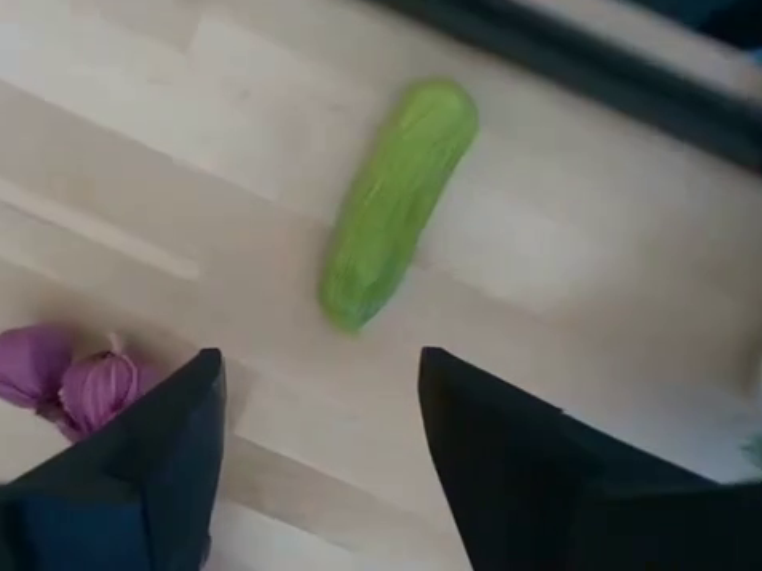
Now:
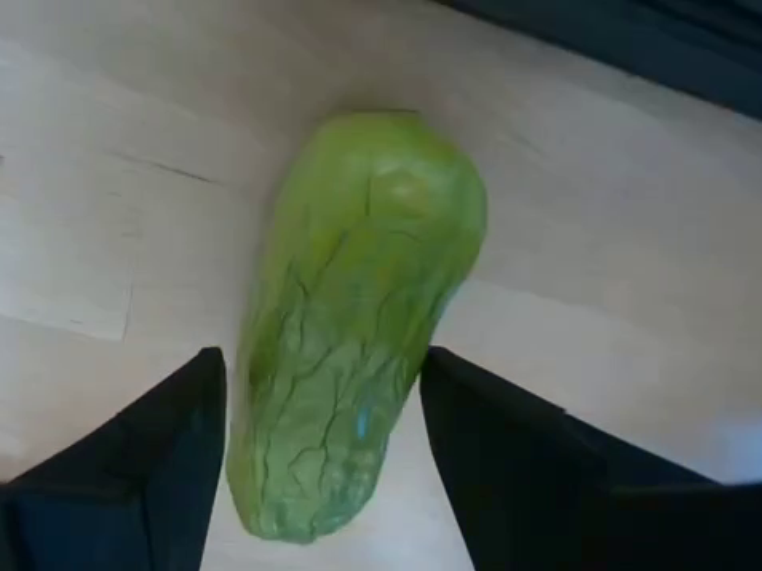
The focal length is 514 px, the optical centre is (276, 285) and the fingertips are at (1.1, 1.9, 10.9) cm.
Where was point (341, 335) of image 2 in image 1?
[400, 171]
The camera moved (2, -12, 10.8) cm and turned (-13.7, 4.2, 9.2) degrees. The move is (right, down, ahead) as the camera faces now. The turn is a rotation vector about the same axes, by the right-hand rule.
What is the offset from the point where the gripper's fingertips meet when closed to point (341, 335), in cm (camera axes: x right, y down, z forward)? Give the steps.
In image 1: (400, 171)
Lens distortion: small
Corrected for the turn = (400, 171) rotated by (13.7, -4.2, -9.2) degrees = (339, 18)
Parallax in y = 18 - 335 = -317 px
Pixels from centre = 18 - 285 = -267 px
Depth = (focal length · move down - pixels from centre · move ahead) / parallax = (514 · (-12) - (-267) · 10.8) / (-317) = (-6168 - (-2883.6)) / (-317) = -3284.4 / (-317) = 10.4 cm
Right of the camera = (x - centre x) · depth / focal length = (341 - 276) · 10.4 / 514 = 1.3 cm
Down from the camera = (y - centre y) · depth / focal length = (335 - 285) · 10.4 / 514 = 1.0 cm
Offset = (right, down, depth) - fingertips = (1.3, 1.0, 10.4) - (1.1, 1.9, 10.9) = (0.2, -0.9, -0.5) cm
Would the fingertips close on that exact spot? yes
